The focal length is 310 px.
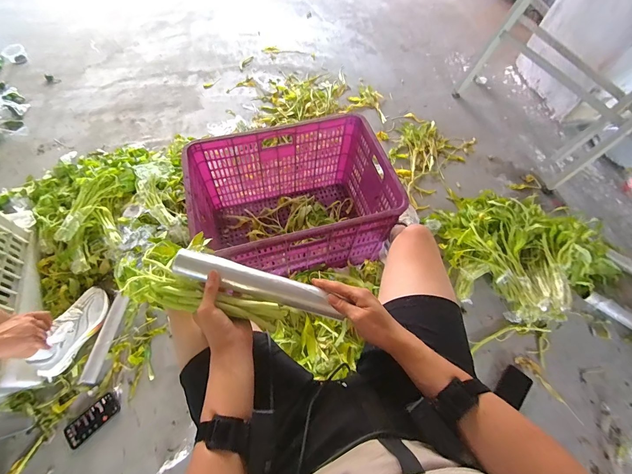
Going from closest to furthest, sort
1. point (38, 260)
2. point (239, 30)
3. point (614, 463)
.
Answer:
point (614, 463)
point (38, 260)
point (239, 30)

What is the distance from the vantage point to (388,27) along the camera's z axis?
196.5cm

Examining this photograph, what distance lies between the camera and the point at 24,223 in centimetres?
106.4

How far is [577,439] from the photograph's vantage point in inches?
38.08

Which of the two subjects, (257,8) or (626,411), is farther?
(257,8)

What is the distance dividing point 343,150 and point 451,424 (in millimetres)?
953

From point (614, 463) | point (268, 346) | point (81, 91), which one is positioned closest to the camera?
point (268, 346)

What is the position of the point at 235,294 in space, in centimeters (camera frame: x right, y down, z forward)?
(-14.2, 9.9, 53.2)

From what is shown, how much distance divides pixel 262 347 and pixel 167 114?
1.440m

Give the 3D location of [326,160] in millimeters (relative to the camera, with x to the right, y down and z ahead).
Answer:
(41, -312, 1223)

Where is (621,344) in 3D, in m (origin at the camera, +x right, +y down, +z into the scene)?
(1.017, 0.356, 1.095)

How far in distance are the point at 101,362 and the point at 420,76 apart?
200.2 centimetres

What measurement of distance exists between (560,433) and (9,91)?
271.4 centimetres

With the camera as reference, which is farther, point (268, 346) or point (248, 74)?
point (248, 74)

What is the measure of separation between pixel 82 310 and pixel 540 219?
159.1 cm

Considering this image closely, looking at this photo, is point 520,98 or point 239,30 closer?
point 520,98

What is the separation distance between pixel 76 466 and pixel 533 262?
5.129ft

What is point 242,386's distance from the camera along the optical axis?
1.448ft

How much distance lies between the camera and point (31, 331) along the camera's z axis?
2.077 ft

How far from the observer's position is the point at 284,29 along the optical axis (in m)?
1.902

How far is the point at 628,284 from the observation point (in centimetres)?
119.2

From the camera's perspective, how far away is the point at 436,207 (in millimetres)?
1334

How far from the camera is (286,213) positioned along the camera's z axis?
1260 mm
